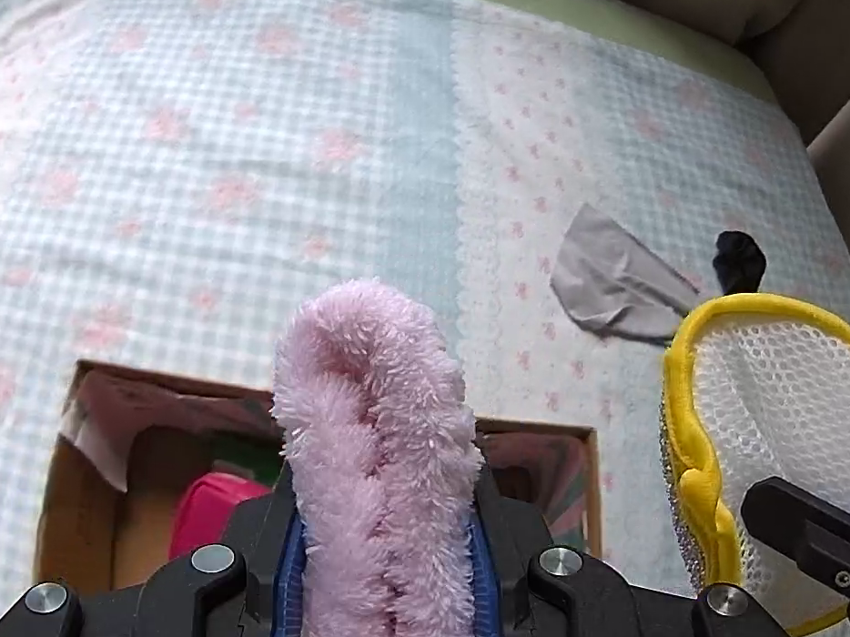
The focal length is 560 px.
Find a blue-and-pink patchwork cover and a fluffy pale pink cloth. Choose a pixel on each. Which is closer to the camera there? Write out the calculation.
Blue-and-pink patchwork cover: pixel (170, 140), depth ≈ 48.0 cm
Fluffy pale pink cloth: pixel (379, 468), depth ≈ 9.2 cm
Depths: 9.2 < 48.0
Closer to the camera: fluffy pale pink cloth
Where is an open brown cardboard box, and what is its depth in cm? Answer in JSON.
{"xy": [88, 513], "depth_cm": 29.8}
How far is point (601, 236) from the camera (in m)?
0.498
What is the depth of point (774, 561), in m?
0.123
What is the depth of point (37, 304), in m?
0.402
